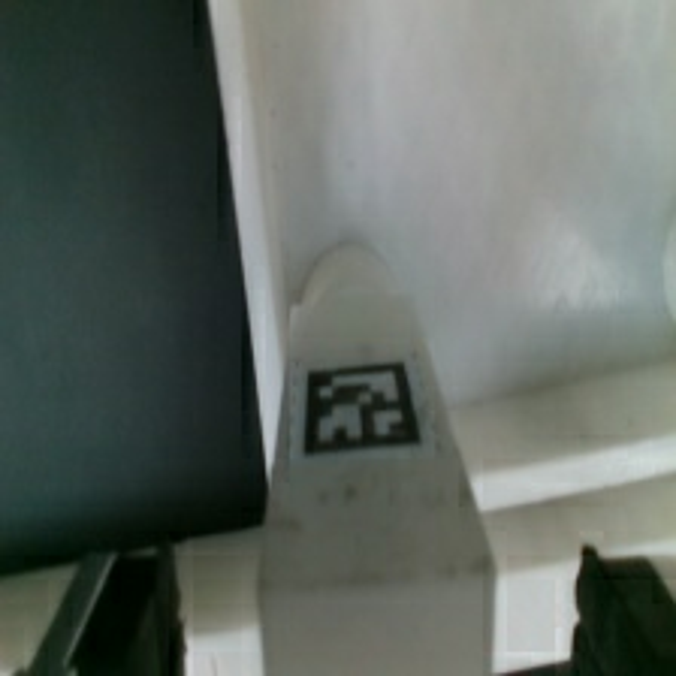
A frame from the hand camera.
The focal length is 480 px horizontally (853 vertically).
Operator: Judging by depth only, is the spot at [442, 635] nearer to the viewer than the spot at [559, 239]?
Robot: Yep.
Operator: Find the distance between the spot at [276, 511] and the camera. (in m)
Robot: 0.070
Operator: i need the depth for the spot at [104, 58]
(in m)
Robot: 0.131
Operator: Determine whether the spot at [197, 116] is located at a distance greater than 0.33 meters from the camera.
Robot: Nope.
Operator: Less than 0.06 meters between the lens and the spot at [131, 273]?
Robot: Nope.
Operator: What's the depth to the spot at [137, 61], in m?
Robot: 0.131
